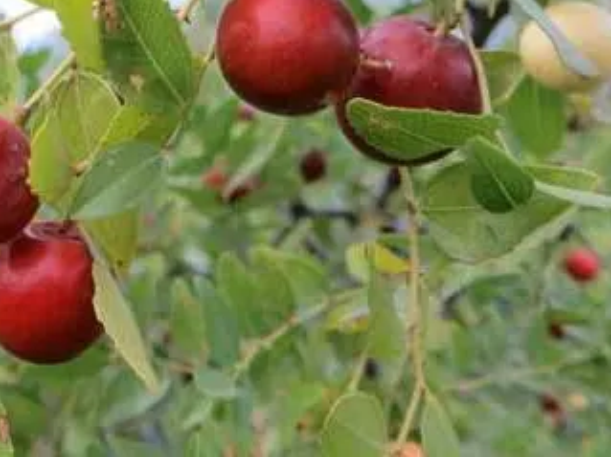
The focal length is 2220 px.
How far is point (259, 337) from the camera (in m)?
0.43
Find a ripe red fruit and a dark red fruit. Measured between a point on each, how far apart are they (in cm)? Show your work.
Ripe red fruit: at (410, 77), depth: about 28.4 cm
Dark red fruit: at (43, 295), depth: about 29.1 cm
Gap across the image: about 5.5 cm
Depth gap = 29.1 - 28.4 = 0.7 cm
Total distance = sqrt(gap across the image^2 + depth gap^2) = sqrt(5.5^2 + 0.7^2) = 5.5 cm
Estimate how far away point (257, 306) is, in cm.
42.3
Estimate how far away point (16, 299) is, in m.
0.29
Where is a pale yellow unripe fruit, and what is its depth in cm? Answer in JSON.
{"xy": [583, 37], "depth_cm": 43.7}
